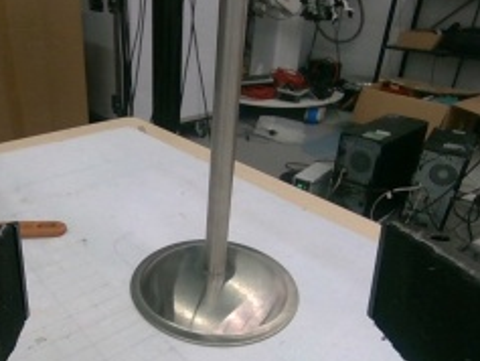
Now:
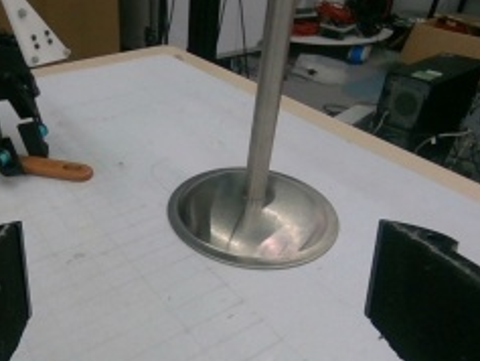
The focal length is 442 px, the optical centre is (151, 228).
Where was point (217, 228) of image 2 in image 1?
[180, 305]
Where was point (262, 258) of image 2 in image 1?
[225, 335]
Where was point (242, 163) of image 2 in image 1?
[202, 235]
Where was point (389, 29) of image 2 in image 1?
[340, 92]
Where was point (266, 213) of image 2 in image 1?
[228, 287]
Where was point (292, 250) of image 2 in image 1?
[254, 325]
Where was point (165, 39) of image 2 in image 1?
[130, 107]
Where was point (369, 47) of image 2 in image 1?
[323, 109]
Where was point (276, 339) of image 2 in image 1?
out of view
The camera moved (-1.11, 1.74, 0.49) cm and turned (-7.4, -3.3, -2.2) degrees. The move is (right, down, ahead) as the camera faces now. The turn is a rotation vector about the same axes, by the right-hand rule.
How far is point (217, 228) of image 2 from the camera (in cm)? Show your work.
Match in image 1: (180, 305)
Lens distortion: small
Without the rotation = (180, 305) rotated by (7.4, 3.3, 2.2) degrees = (203, 249)
Shift in y = 249 - 228 = 21 px
Pixels from centre = 249 - 228 = 21 px
Depth = (focal length · move down - pixels from centre · move ahead) / shift = (442 · 1.74 - 21 · 0.49) / 21 = (769.08 - 10.29) / 21 = 758.79 / 21 = 36.1 cm
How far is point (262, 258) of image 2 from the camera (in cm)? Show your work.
Match in image 1: (225, 335)
Lens distortion: small
Without the rotation = (225, 335) rotated by (7.4, 3.3, 2.2) degrees = (246, 280)
Shift in y = 280 - 258 = 22 px
Pixels from centre = 280 - 228 = 52 px
Depth = (focal length · move down - pixels from centre · move ahead) / shift = (442 · 1.74 - 52 · 0.49) / 22 = (769.08 - 25.48) / 22 = 743.6 / 22 = 33.8 cm
